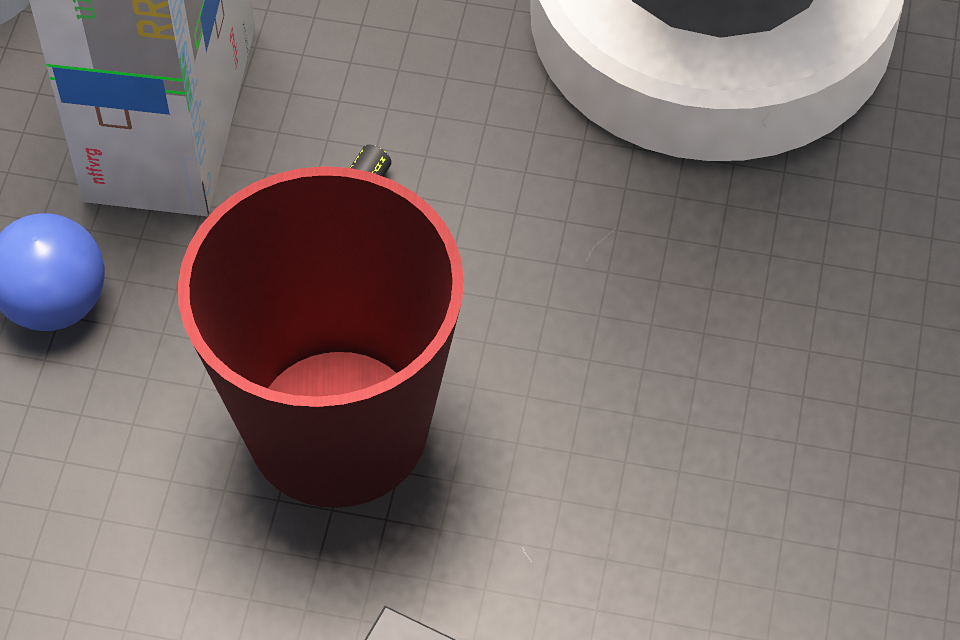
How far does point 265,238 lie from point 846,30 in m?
0.20

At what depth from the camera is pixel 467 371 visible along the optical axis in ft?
2.24

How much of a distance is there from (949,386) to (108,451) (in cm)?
25.0

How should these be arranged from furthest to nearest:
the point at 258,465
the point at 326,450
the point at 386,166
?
the point at 386,166, the point at 258,465, the point at 326,450

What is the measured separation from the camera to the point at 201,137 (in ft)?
2.26

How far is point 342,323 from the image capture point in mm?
672

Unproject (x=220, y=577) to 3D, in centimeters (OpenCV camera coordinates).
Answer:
(-7.4, 7.3, 64.7)

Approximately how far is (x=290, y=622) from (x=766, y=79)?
22.0 centimetres

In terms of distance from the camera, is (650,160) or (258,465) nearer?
(258,465)

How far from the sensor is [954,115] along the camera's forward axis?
0.73 m

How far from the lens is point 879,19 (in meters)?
0.71

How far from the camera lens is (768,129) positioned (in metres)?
0.71

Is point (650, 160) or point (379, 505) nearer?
point (379, 505)

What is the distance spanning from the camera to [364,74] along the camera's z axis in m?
0.74

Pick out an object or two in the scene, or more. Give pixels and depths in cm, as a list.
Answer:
- ball [48,272]: 66.4 cm

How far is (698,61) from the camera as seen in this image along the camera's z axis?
700 mm

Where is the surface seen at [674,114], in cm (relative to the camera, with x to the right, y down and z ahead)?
(6.0, -6.3, 70.2)

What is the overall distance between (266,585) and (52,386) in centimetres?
9.4
